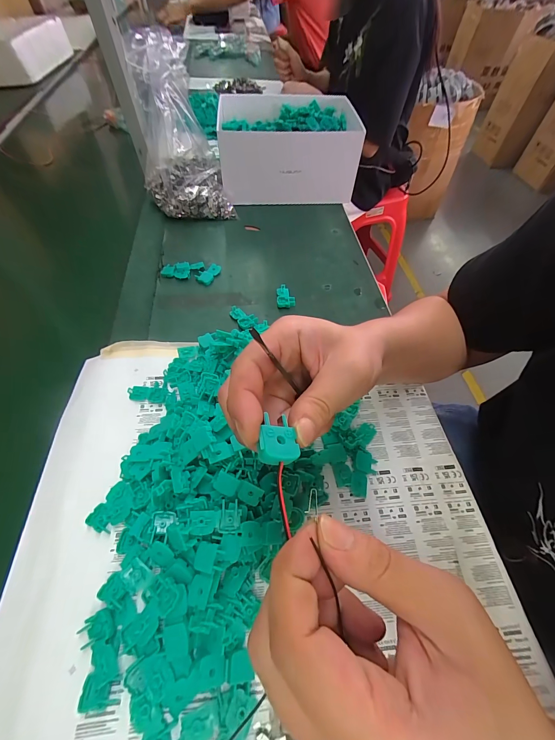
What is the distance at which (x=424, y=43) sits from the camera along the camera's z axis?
737mm

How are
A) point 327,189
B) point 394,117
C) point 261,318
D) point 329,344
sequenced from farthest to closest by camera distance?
point 394,117 → point 327,189 → point 261,318 → point 329,344

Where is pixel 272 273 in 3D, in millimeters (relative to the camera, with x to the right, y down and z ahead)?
(-8, -156, 482)

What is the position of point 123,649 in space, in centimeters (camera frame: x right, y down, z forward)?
(-11.3, 20.5, 21.9)

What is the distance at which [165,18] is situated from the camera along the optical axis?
1.176m

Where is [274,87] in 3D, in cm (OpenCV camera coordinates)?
(-1.2, -97.7, 103.2)

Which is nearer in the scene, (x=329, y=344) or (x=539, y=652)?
(x=329, y=344)

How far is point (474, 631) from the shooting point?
0.367 feet

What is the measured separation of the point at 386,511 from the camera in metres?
0.289

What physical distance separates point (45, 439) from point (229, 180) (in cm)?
61.6

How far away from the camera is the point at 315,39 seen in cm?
109.6

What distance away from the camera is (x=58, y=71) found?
103.6 centimetres

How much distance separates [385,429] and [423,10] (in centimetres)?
97.0

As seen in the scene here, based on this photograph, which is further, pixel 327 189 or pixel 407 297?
pixel 407 297

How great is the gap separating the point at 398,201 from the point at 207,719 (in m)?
1.336

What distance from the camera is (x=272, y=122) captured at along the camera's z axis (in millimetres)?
614

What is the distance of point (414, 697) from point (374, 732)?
0.060ft

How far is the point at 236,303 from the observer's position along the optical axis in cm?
44.3

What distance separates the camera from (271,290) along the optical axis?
0.458 meters

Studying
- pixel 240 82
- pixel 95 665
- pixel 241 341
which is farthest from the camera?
pixel 240 82

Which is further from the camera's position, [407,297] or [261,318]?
[407,297]

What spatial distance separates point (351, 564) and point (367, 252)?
166.5 cm
